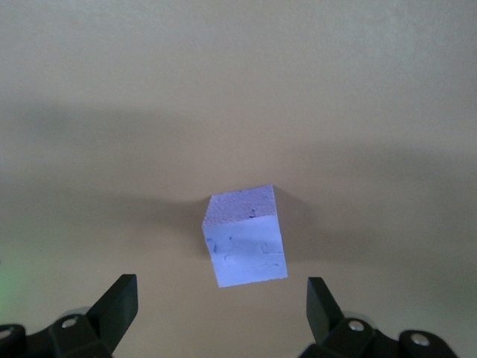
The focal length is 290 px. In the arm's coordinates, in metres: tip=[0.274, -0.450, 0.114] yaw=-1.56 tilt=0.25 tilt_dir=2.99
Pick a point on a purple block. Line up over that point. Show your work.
Purple block: at (246, 239)
Where the gripper would land: (230, 236)
Error right in the image ≈ 0.012 m
Error up in the image ≈ -0.003 m
Image right, in the arm's axes = (cos(yaw), sin(yaw)) = (cos(-1.56), sin(-1.56)) = (0.011, -1.000)
Image up, in the arm's axes = (-sin(yaw), cos(yaw)) = (1.000, 0.011)
Move = error right * image right + error up * image up = 0.012 * (0.011, -1.000) + (-0.003) * (1.000, 0.011) = (-0.003, -0.012) m
Goal = tip + move = (0.274, -0.450) + (-0.003, -0.012) = (0.271, -0.462) m
Distance to move = sqrt((-0.003)^2 + (-0.012)^2) = 0.012 m
Lined up to begin with (within 0.02 m)? 0.012 < 0.02, so yes
